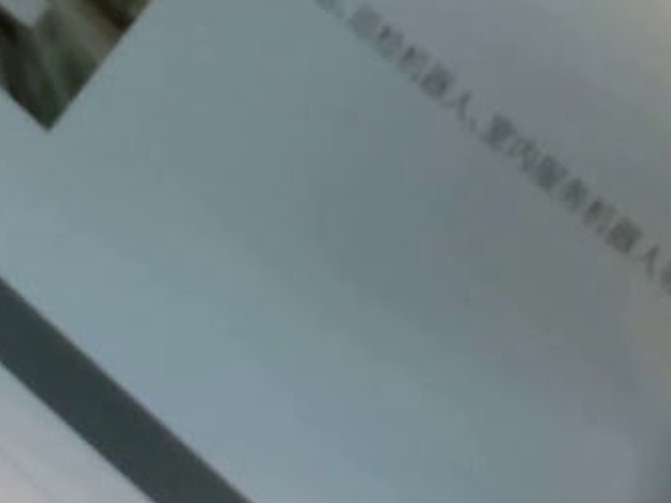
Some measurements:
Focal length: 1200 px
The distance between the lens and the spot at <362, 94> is 0.13 meters.
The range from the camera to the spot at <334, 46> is 0.13 meters.
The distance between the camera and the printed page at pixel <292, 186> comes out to 0.13 meters.
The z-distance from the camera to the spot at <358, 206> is 0.13 meters.
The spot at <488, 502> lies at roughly 0.13 meters from the camera.
